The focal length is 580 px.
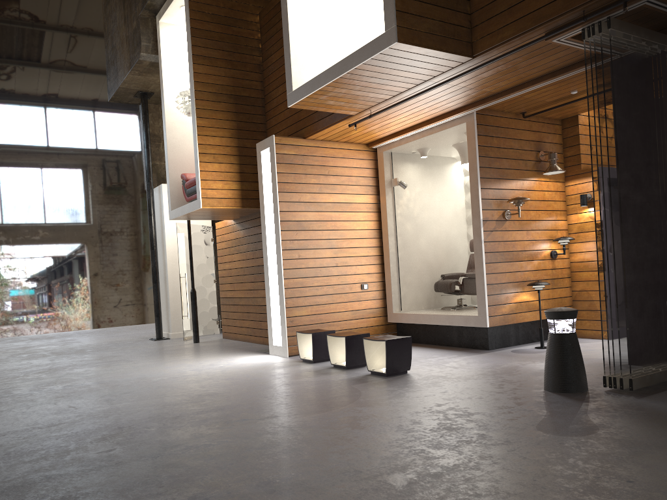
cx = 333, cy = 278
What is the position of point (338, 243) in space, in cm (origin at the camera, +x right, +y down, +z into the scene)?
(7, -51, 848)

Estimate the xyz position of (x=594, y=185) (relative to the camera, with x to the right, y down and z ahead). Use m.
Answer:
(2.15, -0.77, 4.76)

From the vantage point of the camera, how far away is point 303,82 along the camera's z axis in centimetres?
662

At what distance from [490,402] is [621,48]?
9.94 feet

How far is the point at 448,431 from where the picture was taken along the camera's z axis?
3833mm

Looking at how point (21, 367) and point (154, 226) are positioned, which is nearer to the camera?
point (21, 367)

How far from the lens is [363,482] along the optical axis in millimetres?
2998

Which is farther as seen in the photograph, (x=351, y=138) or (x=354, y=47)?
(x=351, y=138)

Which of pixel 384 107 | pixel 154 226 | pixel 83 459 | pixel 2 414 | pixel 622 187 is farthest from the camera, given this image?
pixel 154 226

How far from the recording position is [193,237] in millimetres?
11718

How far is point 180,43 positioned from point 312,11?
4194 mm

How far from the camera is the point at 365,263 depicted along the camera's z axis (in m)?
8.73

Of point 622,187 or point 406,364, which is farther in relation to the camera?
point 406,364

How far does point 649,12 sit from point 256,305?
7009 mm

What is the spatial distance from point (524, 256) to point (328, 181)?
294 centimetres

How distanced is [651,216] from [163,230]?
9516 millimetres

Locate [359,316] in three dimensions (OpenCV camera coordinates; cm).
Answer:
(40, 57, 864)

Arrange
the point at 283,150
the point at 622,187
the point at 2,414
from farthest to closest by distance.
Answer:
the point at 283,150 > the point at 2,414 > the point at 622,187

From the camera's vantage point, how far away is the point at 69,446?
4.07 meters

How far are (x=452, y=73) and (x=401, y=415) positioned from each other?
3.54 meters

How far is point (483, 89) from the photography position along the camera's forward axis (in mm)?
6460

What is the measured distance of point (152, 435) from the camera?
4213 mm

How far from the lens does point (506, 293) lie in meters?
7.42
